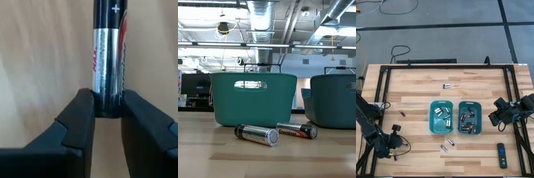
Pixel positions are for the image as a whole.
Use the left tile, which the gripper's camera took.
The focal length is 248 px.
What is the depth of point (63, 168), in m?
0.04
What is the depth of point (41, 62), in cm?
13.1
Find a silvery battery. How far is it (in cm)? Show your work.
Position in the image: (110, 52)
Edge pixels: (93, 56), (124, 56)
Size in the image = 124 - 93 = 31 px
Actual size ≈ 1.2 cm
Distance from the camera = focal length * actual size / size in the image = 248 * 1.2 / 31 = 9.6 cm
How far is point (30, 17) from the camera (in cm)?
13.4
